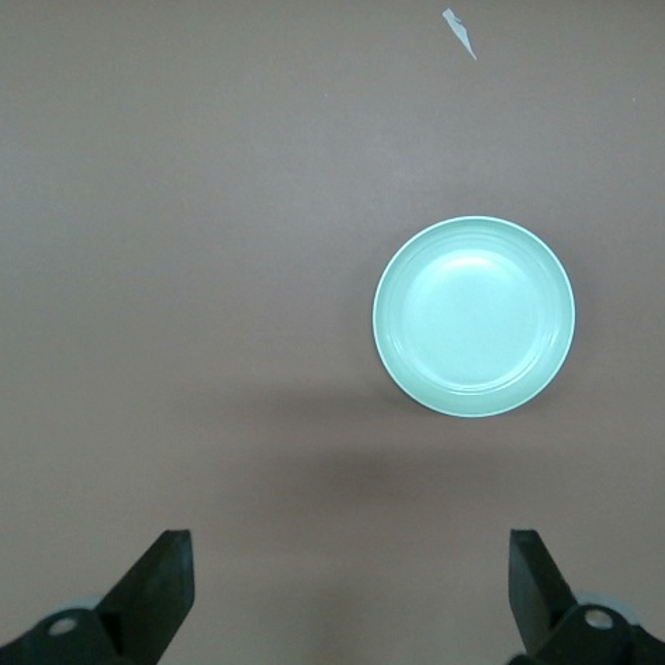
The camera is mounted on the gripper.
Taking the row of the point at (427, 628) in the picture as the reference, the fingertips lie above it.
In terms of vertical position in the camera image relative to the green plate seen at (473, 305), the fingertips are further down.
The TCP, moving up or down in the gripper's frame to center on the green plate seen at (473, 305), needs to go 6.2 cm up.
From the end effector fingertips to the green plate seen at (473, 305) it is 39.8 cm.
